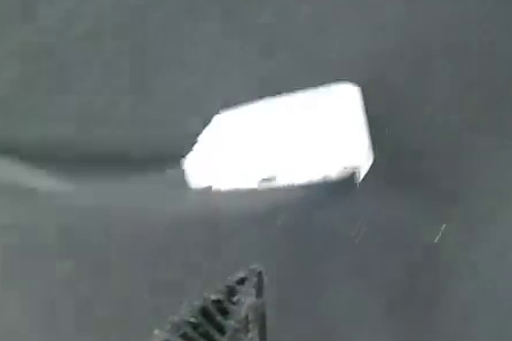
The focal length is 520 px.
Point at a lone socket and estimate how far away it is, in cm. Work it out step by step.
Position in the image: (278, 139)
Edge pixels: (196, 141), (369, 130)
Size in the image = √((369 − 196)² + (141 − 130)²) = 173 px
Real size ≈ 6.1 cm
Distance = focal length × real size ÷ size in the image = 520 × 6.1 ÷ 173 = 18.3 cm
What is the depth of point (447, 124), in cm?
19.4
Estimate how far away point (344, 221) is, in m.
0.199
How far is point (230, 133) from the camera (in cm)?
17.7
